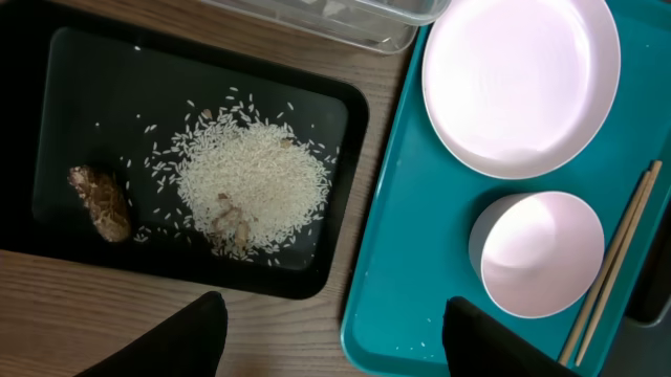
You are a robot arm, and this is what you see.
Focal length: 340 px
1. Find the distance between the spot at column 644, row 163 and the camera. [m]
0.354m.
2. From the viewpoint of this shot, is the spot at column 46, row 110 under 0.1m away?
No.
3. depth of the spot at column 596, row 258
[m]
0.345m.
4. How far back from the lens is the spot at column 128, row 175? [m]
0.292m.
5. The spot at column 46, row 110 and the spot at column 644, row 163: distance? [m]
0.567m.
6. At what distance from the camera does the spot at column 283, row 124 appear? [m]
0.300m.
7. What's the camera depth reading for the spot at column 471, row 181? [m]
0.334m.
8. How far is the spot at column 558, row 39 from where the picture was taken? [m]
0.315m.
